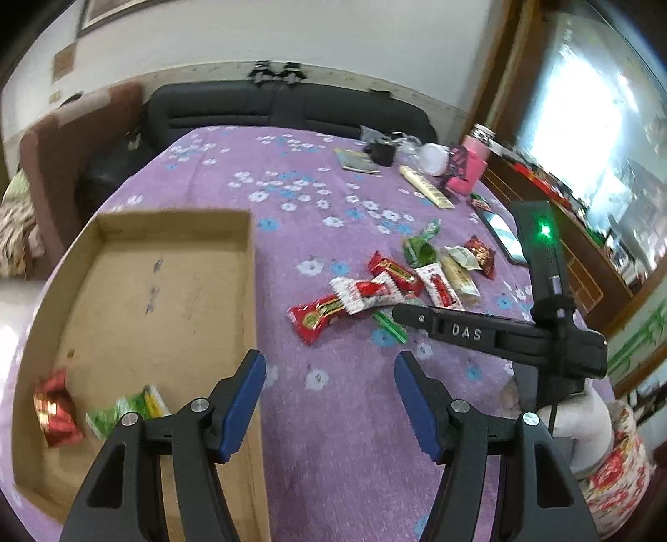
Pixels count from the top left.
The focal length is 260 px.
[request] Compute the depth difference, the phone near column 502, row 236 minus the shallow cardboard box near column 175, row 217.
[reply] Roughly 18.8 cm farther from the camera.
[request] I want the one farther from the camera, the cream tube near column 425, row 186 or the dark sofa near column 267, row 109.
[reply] It's the dark sofa.
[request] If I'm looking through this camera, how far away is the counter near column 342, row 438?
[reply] It's about 15.6 cm away.
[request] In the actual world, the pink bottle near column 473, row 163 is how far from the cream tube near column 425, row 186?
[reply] Roughly 15.3 cm.
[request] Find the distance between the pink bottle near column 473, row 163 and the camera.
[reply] Its depth is about 46.2 cm.
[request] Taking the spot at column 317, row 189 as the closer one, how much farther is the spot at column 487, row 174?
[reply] My estimate is 76.5 cm.
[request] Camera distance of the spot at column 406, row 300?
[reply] That's 25.2 cm.
